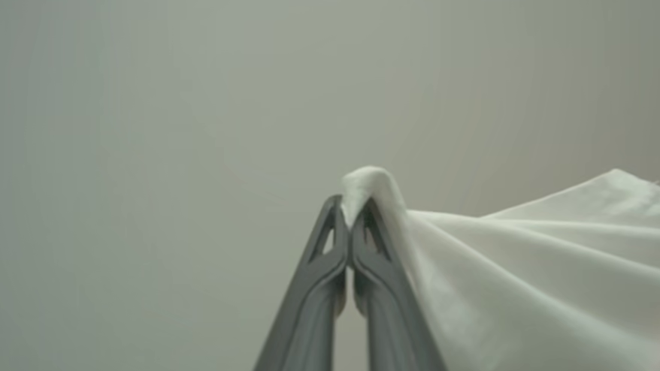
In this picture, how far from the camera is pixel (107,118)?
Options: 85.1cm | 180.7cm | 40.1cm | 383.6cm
40.1cm
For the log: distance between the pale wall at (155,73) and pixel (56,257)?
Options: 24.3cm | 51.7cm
24.3cm
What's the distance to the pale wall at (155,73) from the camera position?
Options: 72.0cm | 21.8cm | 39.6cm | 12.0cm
39.6cm
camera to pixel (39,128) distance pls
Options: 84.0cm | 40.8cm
40.8cm
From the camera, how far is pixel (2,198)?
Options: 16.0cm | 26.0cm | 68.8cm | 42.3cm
42.3cm
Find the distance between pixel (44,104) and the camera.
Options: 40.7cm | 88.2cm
40.7cm
